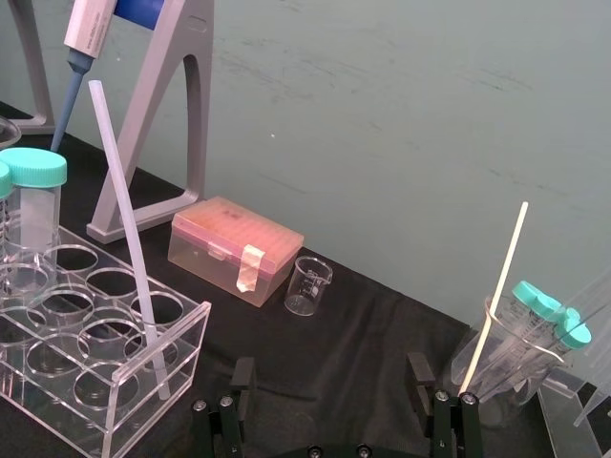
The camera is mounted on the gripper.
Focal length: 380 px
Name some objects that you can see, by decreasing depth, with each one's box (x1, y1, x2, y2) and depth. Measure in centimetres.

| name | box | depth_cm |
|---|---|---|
| gray pipette stand | [9, 0, 54, 135] | 56.4 |
| small glass beaker | [284, 257, 332, 316] | 36.8 |
| gray pipette stand | [87, 0, 214, 243] | 34.8 |
| white blue pipette | [51, 0, 116, 152] | 34.3 |
| white plastic rod | [89, 80, 170, 400] | 20.7 |

